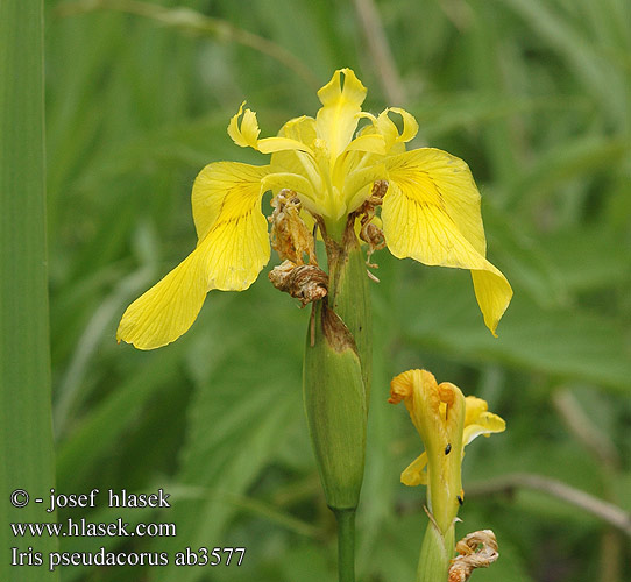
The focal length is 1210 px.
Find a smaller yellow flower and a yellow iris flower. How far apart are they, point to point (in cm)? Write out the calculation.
Smaller yellow flower: pixel (441, 437), depth ≈ 28.4 cm
Yellow iris flower: pixel (326, 194), depth ≈ 28.4 cm
Offset across the image ≈ 6.3 cm
Depth offset = 28.4 − 28.4 = 0.0 cm
Straight-line distance = √(offset across the image² + depth offset²) = √(6.3² + 0.0²) = 6.3 cm
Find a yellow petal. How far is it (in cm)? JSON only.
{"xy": [442, 222], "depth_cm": 27.0}
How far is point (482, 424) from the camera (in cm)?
30.5
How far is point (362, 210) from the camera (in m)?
0.287
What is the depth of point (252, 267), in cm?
26.9
